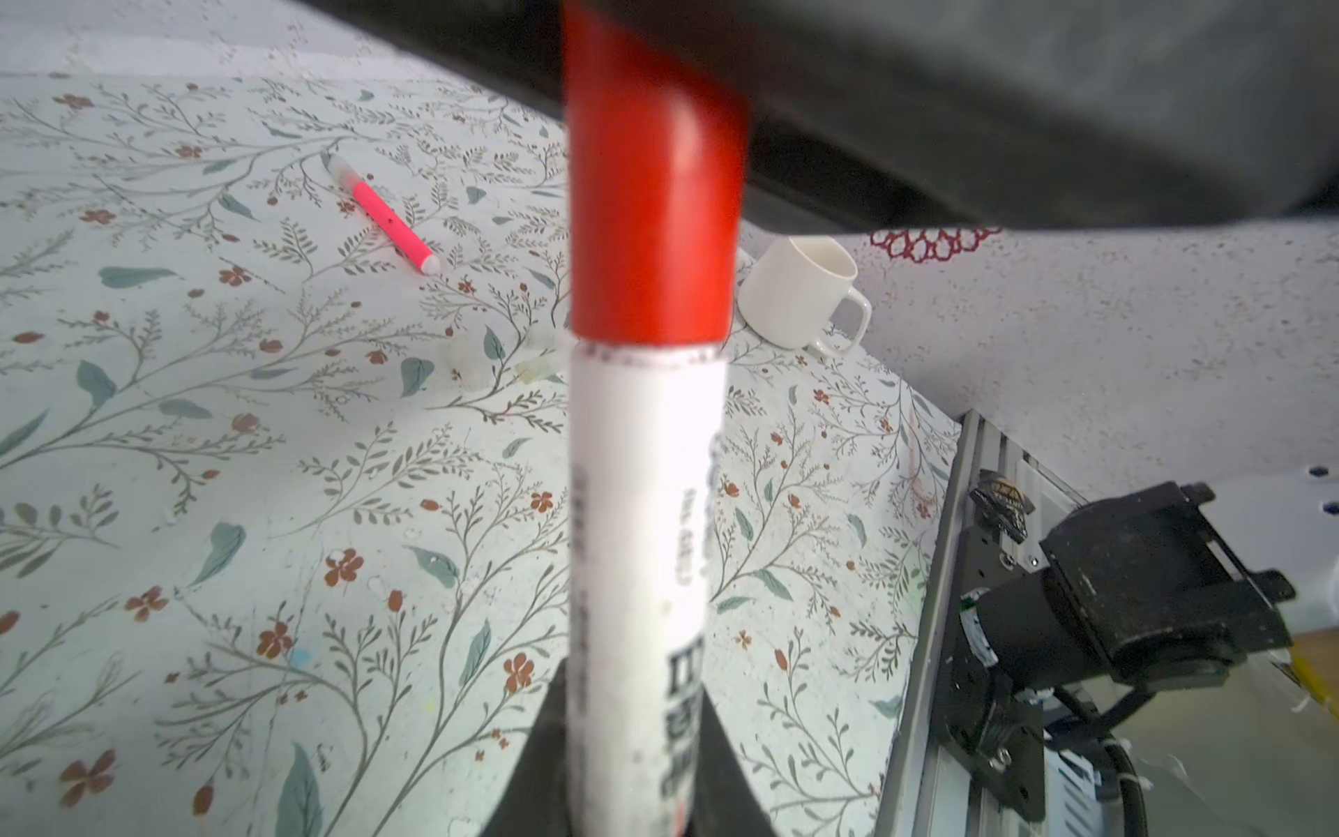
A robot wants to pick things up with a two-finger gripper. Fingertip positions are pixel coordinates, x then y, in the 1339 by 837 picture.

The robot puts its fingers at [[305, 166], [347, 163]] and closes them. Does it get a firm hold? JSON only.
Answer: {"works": false, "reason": "slips"}

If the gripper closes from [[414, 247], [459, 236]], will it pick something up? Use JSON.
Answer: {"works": false, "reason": "finger_hits_object"}

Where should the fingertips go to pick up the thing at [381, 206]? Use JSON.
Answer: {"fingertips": [[354, 226], [405, 216]]}

